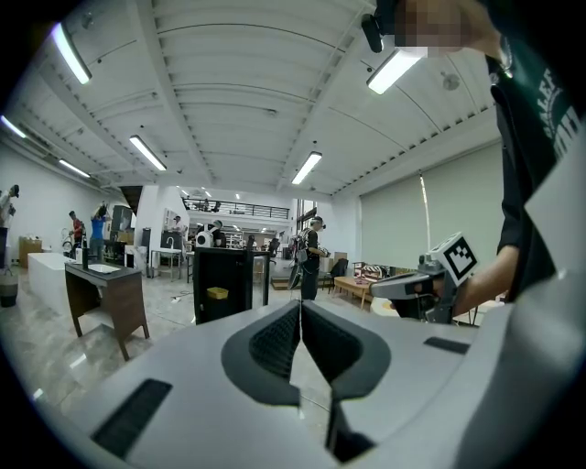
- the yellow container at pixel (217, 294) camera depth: 0.9 m.
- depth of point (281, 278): 3.8 m.
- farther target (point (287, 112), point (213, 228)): Point (213, 228).
